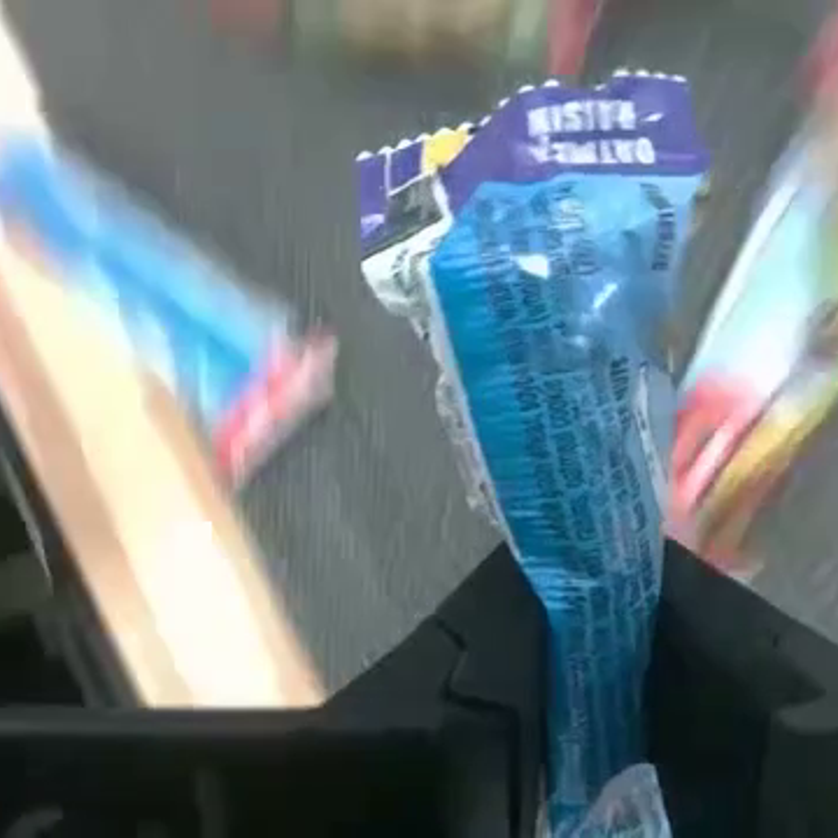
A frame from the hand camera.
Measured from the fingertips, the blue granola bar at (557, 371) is 1.8 in away.
